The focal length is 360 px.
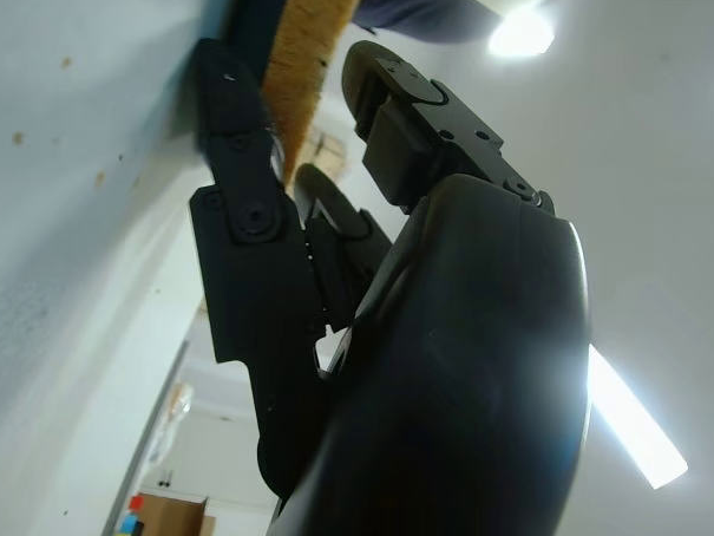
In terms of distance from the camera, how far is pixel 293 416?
0.070 meters

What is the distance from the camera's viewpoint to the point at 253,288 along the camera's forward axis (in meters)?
0.073

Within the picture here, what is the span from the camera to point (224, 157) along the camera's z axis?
77 mm

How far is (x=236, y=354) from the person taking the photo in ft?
0.234

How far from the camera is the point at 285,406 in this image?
7.0 cm

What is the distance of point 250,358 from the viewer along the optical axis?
0.071m

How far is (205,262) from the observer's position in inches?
2.90

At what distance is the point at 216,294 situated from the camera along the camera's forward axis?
73 millimetres

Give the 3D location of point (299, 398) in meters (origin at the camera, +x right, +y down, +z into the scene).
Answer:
(-0.011, 0.026, 0.071)

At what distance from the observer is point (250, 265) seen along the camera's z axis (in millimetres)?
74
